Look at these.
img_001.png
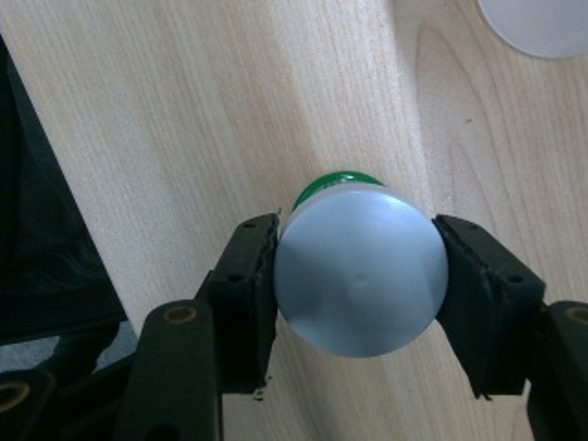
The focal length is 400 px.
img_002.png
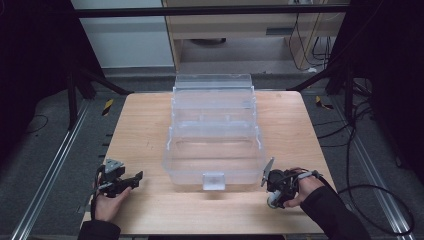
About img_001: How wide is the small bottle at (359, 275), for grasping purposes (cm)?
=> 3.8 centimetres
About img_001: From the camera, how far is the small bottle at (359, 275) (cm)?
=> 8.4 centimetres
